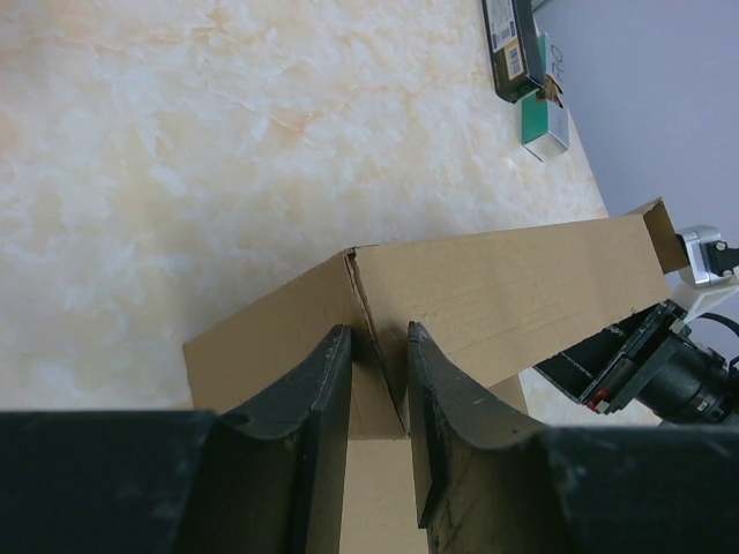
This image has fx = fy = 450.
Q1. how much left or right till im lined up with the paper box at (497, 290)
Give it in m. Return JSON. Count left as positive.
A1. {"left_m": -0.049}

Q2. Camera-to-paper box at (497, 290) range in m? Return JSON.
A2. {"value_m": 0.186}

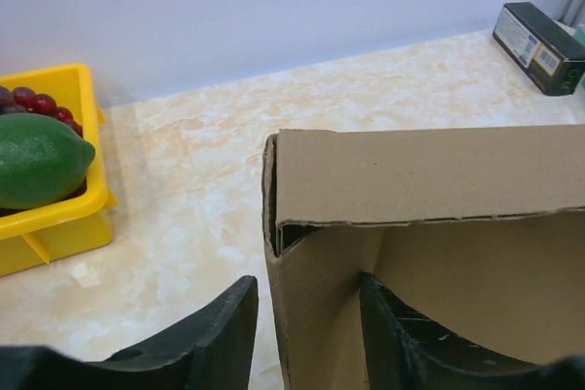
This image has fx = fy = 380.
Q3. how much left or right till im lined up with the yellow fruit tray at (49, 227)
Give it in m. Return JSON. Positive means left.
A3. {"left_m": 0.199}

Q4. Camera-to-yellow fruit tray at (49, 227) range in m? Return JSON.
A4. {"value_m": 0.287}

